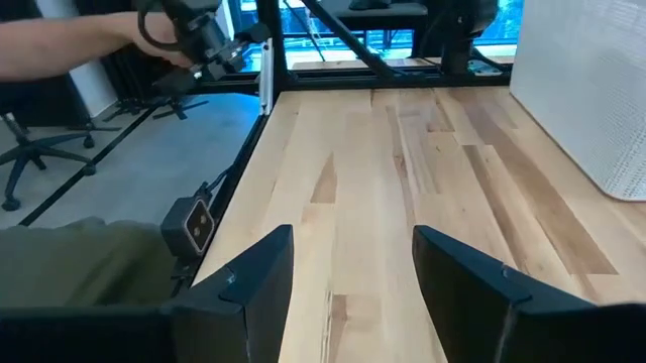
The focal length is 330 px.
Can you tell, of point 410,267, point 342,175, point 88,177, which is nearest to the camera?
point 410,267

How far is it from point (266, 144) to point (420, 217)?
0.273m

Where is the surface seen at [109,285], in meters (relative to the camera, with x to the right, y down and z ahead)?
(-0.329, 0.152, 0.487)

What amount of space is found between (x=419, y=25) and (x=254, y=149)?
2.584 feet

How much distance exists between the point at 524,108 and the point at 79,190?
2.279 meters

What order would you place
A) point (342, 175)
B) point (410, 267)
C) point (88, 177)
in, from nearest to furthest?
point (410, 267), point (342, 175), point (88, 177)

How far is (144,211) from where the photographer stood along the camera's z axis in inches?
68.32

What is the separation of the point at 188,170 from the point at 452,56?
5.800 feet

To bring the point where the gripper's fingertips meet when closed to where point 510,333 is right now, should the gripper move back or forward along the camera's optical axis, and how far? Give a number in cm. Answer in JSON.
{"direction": "back", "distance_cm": 4.9}

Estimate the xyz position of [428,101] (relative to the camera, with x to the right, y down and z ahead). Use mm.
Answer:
(187, -157, 625)

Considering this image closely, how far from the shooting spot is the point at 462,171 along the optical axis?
0.447 m

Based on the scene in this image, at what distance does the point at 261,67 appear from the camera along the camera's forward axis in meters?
0.637

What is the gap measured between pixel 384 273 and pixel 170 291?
8.21 inches

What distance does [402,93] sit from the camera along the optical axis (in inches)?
25.99

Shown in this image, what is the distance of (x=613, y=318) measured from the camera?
0.135 ft

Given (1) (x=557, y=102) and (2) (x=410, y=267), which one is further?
(1) (x=557, y=102)

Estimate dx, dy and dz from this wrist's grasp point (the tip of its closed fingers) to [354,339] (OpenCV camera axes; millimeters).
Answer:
(10, 111, 165)

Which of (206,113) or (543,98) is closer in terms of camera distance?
(543,98)

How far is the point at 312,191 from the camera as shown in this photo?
16.90 inches

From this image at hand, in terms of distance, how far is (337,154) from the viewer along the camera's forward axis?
0.495 meters

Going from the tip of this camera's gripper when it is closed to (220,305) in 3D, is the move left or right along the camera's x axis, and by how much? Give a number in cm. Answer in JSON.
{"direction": "left", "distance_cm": 3.0}

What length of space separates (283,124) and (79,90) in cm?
289.6

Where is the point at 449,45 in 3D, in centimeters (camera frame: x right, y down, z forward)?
(23.8, -27.5, 65.1)

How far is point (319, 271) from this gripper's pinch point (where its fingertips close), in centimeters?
23.1

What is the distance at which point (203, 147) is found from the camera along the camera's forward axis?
2236 millimetres

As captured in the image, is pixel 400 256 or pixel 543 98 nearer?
pixel 400 256

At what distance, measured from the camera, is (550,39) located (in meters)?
0.482
